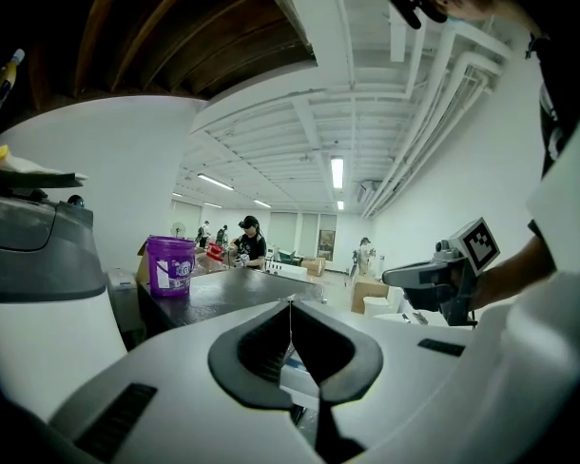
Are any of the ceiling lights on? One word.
Yes
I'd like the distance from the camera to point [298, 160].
9.0 ft.
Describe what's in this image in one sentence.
A fisheye wrist view shows black gripper jaws in front of a dark table with a purple bucket on it, with several people working in a white-walled room and a handheld device with a square black-and-white marker on the right.
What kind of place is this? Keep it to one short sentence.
It's a large indoor workspace with white walls and exposed ceiling pipes.
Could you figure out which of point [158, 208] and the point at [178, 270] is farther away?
Point [158, 208].
